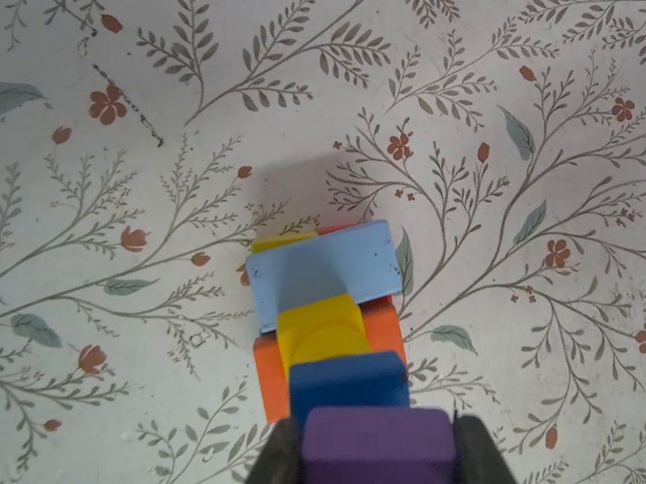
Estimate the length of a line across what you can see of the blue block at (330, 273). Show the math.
Real size ≈ 5.9 cm
Opposite edges: (254, 295), (395, 256)
Size in pixels = √((395 − 254)² + (295 − 256)²) = 146 px
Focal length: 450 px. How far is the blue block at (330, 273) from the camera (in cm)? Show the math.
Distance = focal length × real size ÷ size in pixels = 450 × 5.9 ÷ 146 = 18.2 cm
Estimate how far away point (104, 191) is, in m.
0.214
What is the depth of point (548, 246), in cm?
25.7
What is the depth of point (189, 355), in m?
0.218
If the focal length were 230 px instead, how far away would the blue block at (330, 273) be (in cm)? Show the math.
Distance = focal length × real size ÷ size in pixels = 230 × 5.9 ÷ 146 = 9.3 cm
